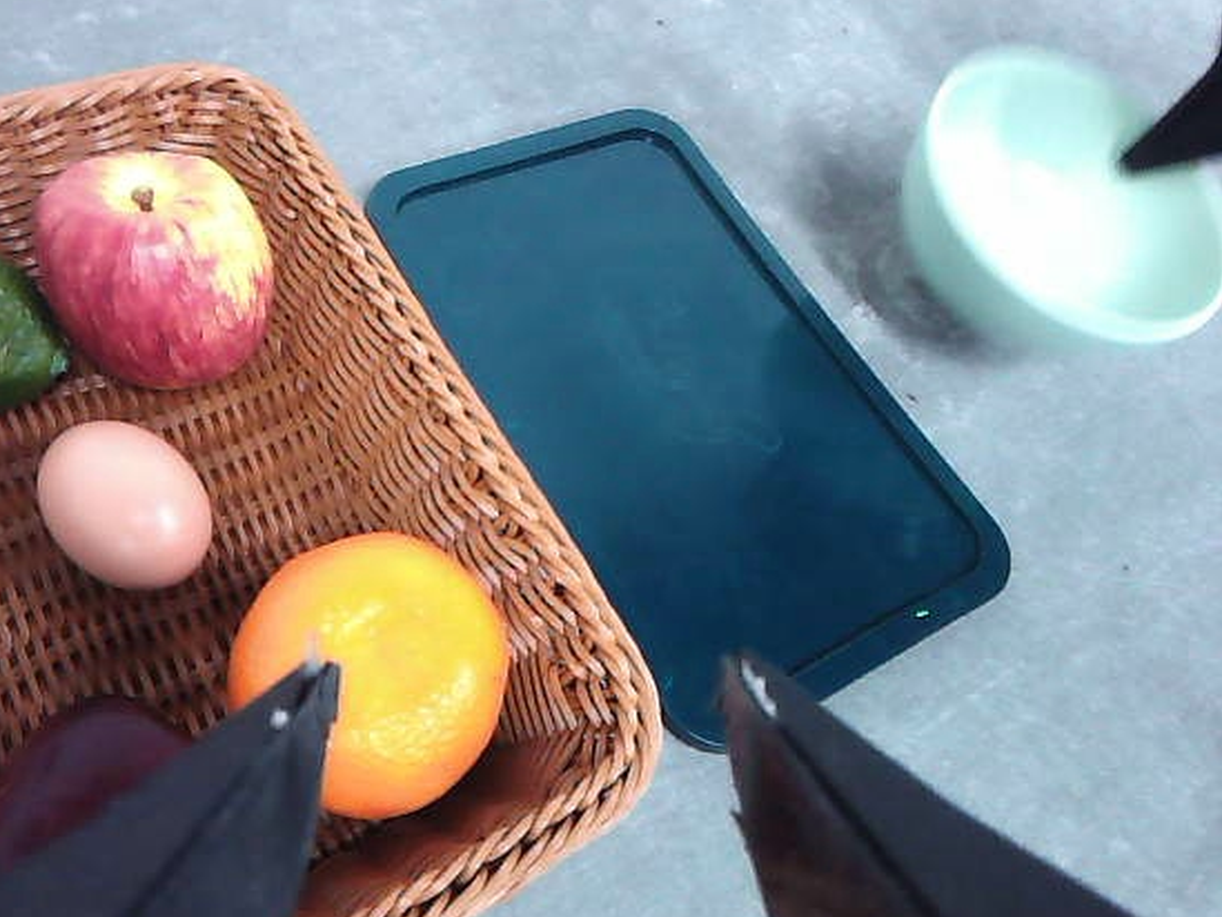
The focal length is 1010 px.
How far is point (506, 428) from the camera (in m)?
0.386
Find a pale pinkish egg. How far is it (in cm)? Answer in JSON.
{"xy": [123, 501], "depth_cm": 29.2}
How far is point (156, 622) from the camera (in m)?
0.317
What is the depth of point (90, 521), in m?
0.291
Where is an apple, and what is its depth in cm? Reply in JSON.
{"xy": [152, 250], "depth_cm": 30.2}
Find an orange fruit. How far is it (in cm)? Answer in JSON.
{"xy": [386, 606], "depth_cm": 27.1}
